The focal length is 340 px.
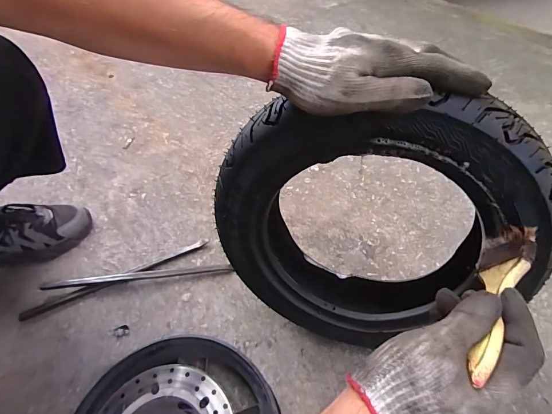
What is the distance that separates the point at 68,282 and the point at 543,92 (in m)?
1.23

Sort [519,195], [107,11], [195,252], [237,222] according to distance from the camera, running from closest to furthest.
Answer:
[107,11], [519,195], [237,222], [195,252]

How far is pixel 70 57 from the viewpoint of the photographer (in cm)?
124.1

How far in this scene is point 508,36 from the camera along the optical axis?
1118 mm

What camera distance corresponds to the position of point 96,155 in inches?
34.23

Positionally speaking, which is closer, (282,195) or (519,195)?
(519,195)

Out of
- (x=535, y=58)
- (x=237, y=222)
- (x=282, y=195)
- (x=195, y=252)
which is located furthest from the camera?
(x=535, y=58)

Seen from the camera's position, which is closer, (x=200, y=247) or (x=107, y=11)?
(x=107, y=11)

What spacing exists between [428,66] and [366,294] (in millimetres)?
337

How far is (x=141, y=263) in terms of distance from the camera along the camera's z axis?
654 mm

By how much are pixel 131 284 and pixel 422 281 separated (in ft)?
1.65

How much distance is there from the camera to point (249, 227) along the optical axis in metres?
0.42

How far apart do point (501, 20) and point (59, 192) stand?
1548 millimetres

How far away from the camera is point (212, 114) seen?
0.94 m

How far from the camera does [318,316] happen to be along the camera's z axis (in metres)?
0.48

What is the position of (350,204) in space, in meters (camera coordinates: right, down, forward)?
(0.157, -0.005, 0.697)

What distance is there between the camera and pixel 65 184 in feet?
2.66

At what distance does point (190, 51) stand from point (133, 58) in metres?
0.06

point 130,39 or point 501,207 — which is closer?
point 130,39

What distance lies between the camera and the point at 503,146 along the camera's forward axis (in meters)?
0.28

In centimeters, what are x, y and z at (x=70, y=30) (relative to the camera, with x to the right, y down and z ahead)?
(-15.8, -13.6, 26.6)

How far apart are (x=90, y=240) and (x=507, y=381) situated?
72.3cm

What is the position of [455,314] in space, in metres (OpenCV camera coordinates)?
(0.137, 0.083, 0.251)
